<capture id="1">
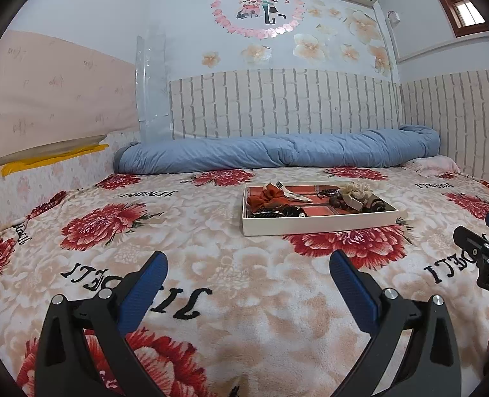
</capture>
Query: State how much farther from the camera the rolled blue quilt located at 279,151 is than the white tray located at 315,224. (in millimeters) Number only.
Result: 574
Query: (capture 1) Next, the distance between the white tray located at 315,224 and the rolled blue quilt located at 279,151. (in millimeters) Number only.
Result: 635
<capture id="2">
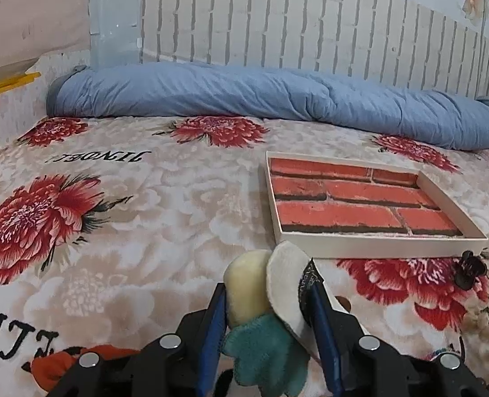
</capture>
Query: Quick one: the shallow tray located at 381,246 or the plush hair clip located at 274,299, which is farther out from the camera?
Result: shallow tray
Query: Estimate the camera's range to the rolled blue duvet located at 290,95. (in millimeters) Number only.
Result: 807
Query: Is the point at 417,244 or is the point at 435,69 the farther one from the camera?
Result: point at 435,69
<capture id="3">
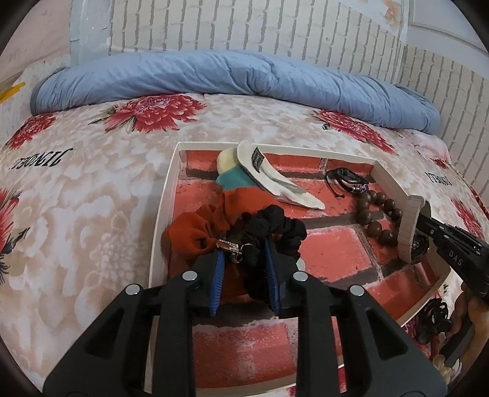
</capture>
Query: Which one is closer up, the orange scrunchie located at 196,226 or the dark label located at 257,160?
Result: orange scrunchie
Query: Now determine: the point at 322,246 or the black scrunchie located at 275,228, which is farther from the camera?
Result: point at 322,246
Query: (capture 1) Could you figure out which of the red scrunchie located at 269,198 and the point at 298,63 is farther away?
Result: point at 298,63
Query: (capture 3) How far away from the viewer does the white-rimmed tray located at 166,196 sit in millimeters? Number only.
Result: 158
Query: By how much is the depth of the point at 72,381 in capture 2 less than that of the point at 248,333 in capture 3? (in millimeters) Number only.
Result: 57
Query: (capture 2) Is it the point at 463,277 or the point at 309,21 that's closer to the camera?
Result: point at 463,277
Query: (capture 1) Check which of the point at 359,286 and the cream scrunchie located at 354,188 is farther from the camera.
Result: cream scrunchie located at 354,188
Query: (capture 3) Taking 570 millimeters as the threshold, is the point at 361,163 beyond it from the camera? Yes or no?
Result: no
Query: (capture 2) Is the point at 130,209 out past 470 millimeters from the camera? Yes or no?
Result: no
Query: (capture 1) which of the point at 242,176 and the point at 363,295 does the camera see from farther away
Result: point at 242,176
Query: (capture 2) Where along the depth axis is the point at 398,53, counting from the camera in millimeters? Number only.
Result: 1059
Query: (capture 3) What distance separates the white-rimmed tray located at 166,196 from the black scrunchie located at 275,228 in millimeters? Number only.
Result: 99
